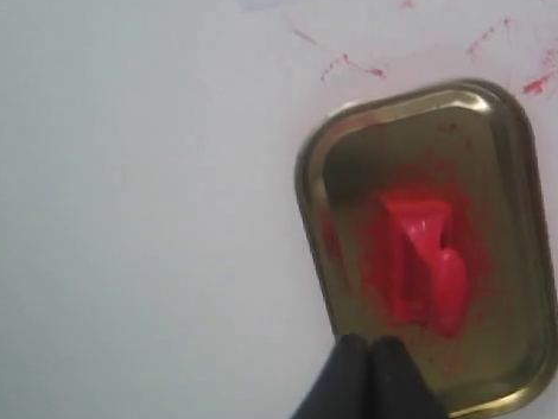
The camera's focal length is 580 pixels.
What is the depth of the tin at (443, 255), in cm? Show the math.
Physical span ≈ 8.9 cm
Edge pixels: (322, 286), (545, 230)
Span in pixels = √((545 - 322)² + (286 - 230)²) = 230 px
Distance from the camera = focal length · physical span / span in pixels = 580 · 8.9 / 230 = 22.4 cm
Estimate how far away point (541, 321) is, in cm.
23.6
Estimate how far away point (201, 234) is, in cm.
21.3
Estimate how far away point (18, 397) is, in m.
0.224
